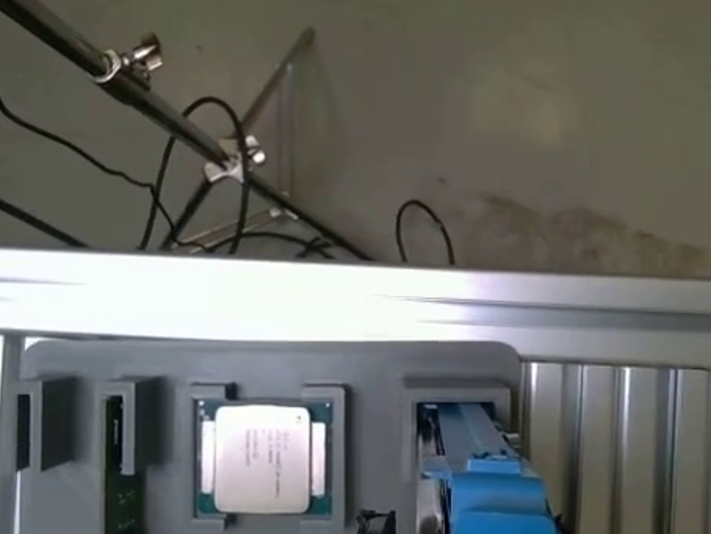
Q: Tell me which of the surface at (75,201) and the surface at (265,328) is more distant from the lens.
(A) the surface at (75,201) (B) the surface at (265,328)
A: (A) the surface at (75,201)
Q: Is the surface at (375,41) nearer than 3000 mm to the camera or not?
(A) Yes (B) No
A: (A) Yes
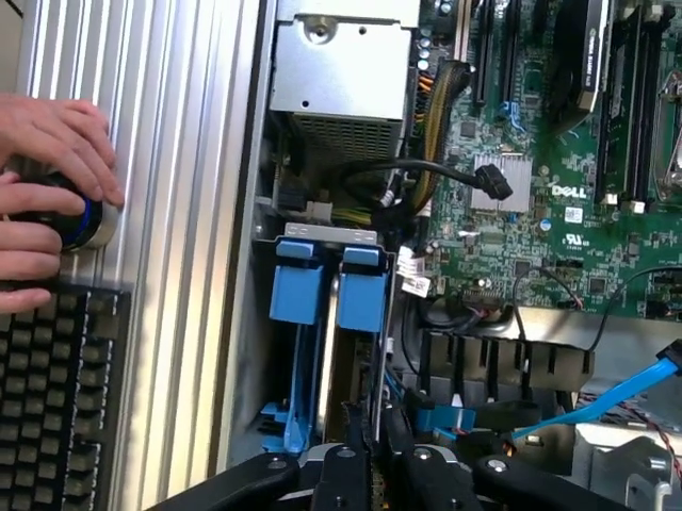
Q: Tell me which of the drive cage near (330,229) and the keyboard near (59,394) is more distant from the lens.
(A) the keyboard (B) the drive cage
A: (A) the keyboard
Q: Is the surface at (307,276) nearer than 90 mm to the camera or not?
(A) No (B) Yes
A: (A) No
